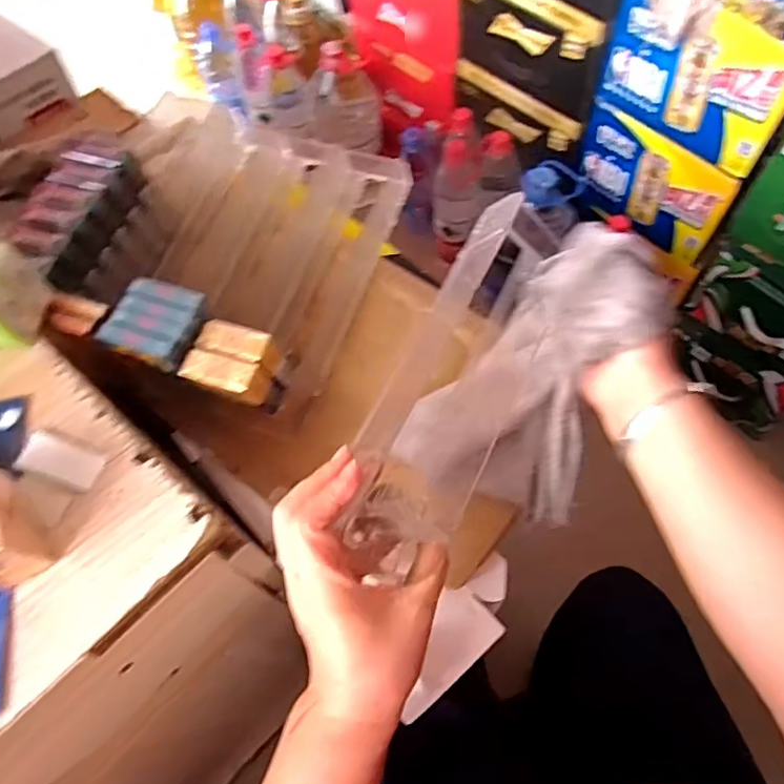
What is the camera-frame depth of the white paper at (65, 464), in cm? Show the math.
Edges: (22, 448), (101, 475)
Actual size parallel to the image plane ≈ 5.3 cm
Size in pixels = √((101 − 22)² + (475 − 448)²) = 83 px
Focal length ≈ 620 px
Distance from the camera = focal length × actual size ÷ size in pixels = 620 × 5.3 ÷ 83 = 39.6 cm
